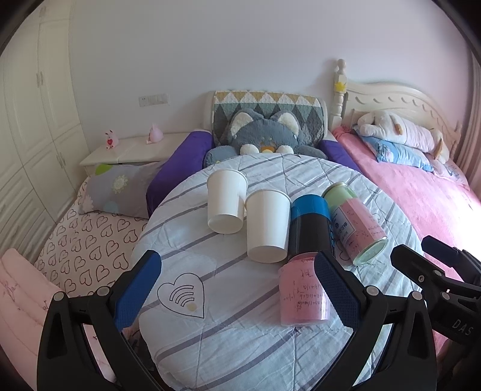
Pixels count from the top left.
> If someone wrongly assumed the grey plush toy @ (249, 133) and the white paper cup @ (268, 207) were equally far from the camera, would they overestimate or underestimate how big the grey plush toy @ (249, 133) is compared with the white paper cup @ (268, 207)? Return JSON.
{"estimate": "underestimate"}
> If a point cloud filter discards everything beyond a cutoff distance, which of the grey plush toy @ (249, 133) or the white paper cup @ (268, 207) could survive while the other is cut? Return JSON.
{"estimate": "the white paper cup"}
